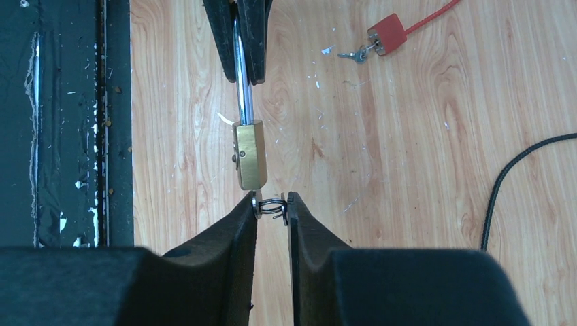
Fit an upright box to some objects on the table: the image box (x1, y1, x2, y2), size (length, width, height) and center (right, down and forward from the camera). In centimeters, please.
red padlock: [367, 14, 407, 56], [3.4, 3.3, 2.5], [11.0, -14.0, 32.6] cm

